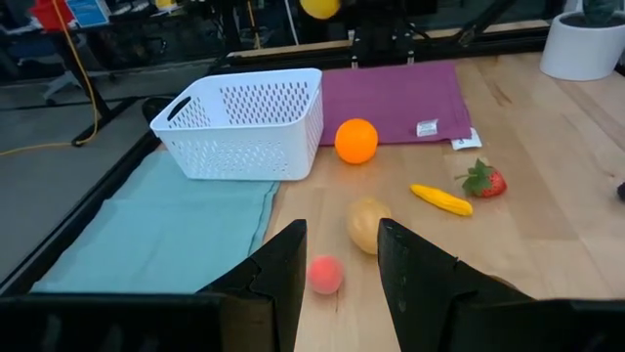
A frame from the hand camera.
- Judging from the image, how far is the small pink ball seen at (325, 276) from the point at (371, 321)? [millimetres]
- 49 millimetres
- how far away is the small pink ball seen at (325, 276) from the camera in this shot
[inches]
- 10.0 inches
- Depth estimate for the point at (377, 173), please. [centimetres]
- 37.5 centimetres
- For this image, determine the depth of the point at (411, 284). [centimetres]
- 7.7 centimetres
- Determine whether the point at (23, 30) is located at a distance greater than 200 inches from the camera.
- no
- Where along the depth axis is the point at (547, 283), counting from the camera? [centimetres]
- 24.6 centimetres
